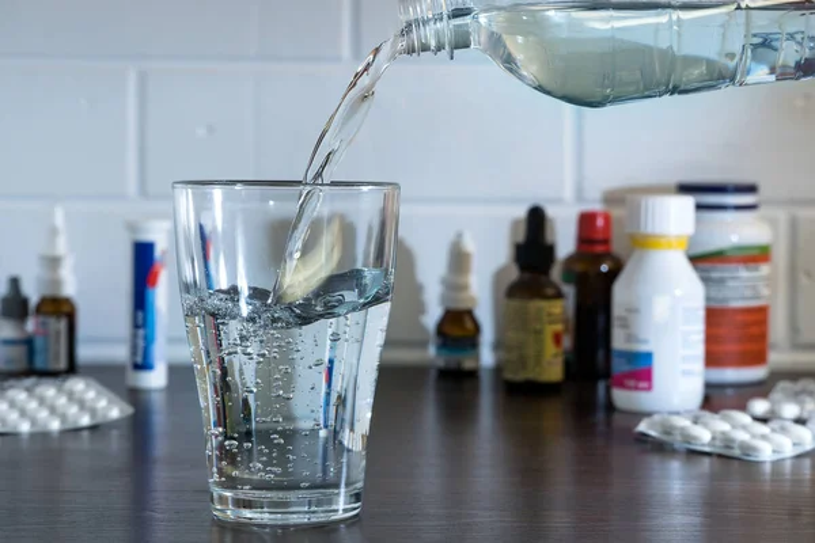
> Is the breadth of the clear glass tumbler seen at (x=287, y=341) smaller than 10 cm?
Yep.
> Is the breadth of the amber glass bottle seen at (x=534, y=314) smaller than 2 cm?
Nope.
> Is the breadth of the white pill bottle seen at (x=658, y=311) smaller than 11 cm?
Yep.
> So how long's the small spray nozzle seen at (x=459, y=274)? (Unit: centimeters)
Roughly 4.7 cm at its longest.
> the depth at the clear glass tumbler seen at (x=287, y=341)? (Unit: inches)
Estimated at 29.8 in.
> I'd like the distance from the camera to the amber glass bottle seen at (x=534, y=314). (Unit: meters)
Approximately 1.054 m.
